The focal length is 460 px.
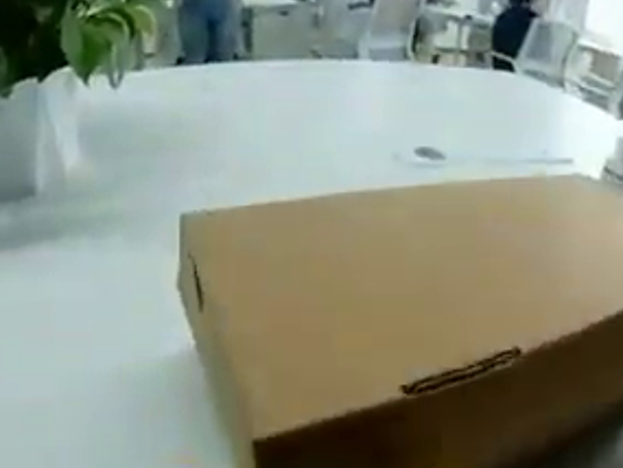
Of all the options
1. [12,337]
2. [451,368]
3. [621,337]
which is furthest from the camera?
[12,337]

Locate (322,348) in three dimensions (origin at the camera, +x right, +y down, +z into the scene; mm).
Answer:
(3, 31, 124)

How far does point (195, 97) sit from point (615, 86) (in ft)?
7.57

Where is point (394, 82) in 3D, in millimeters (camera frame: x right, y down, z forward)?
(165, -310, 895)

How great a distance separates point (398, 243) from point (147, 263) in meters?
0.23

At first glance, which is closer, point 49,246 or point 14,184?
point 49,246

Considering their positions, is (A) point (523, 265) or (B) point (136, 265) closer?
(A) point (523, 265)

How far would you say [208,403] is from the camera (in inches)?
9.46

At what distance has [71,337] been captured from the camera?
0.27m

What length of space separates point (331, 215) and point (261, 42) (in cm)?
312.7

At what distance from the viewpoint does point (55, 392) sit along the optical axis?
23.5cm

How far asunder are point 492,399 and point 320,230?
3.81 inches

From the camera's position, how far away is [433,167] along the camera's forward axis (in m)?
0.53

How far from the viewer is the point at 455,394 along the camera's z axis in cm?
11.0

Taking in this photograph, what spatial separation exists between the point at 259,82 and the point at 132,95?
0.771 feet

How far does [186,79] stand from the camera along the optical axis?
0.85 metres

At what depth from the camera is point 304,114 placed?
67.1 centimetres

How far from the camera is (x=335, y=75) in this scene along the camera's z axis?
90.6cm

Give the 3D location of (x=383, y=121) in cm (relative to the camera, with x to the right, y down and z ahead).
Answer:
(10.5, -16.6, 66.3)

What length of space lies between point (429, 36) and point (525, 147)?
3846 millimetres

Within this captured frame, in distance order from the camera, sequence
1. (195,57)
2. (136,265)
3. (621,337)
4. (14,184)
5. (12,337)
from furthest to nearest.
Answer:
(195,57) → (14,184) → (136,265) → (12,337) → (621,337)

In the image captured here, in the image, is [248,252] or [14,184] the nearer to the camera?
[248,252]

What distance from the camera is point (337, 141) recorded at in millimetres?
583
